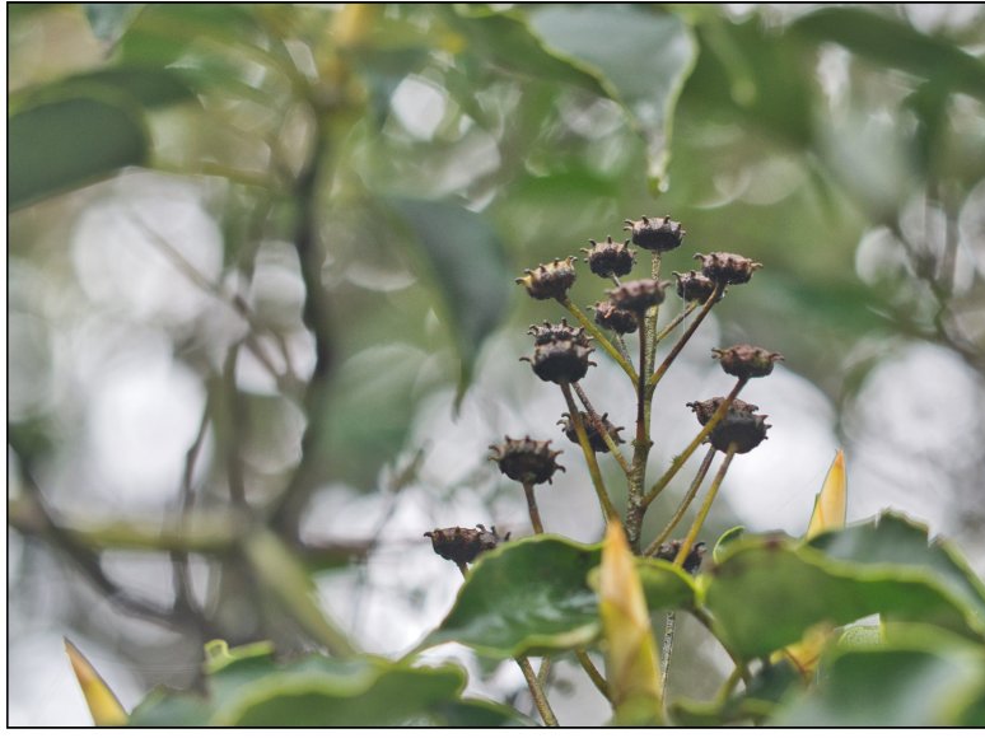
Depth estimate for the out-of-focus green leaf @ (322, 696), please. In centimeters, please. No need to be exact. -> Maybe 16 centimeters.
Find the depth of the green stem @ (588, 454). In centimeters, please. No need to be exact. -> Around 19 centimeters.
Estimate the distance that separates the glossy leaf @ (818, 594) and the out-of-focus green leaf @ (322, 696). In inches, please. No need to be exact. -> About 2 inches, straight-line.
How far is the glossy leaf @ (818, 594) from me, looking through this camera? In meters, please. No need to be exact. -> About 0.17 meters from the camera.
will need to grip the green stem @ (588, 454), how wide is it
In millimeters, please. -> That'd be about 1 millimeter.
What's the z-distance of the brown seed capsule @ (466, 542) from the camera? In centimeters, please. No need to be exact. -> Around 21 centimeters.
